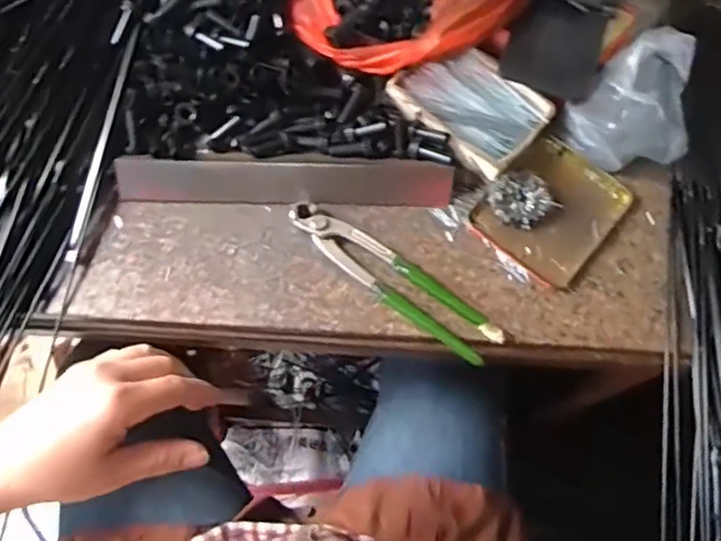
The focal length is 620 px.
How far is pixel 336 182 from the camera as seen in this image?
0.549m

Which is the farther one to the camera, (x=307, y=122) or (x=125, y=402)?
(x=307, y=122)

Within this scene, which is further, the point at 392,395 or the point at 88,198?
the point at 392,395

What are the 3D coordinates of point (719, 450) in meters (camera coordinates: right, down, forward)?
(0.271, 0.135, 0.470)

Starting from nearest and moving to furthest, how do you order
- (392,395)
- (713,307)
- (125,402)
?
(125,402) < (713,307) < (392,395)

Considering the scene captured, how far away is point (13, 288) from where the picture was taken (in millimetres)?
497

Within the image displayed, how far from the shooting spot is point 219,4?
21.76 inches

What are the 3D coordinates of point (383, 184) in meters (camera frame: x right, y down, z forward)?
(0.020, -0.076, 0.548)

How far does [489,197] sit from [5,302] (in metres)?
0.405

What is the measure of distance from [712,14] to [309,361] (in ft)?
2.945

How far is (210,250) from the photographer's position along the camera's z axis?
534 millimetres

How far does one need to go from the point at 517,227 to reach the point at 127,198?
0.339 meters

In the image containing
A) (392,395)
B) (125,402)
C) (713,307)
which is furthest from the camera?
(392,395)

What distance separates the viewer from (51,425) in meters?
0.340

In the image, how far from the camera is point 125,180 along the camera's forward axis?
0.539 meters

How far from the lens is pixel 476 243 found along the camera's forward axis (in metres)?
0.539

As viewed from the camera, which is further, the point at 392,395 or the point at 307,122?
the point at 392,395

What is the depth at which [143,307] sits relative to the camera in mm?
516

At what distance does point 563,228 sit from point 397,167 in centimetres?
15.5

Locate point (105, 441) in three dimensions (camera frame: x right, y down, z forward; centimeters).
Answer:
(-13.9, 9.3, 34.1)

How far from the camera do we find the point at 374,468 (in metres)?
0.644

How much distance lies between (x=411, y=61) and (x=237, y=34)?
156 mm

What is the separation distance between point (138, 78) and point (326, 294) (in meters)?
0.251
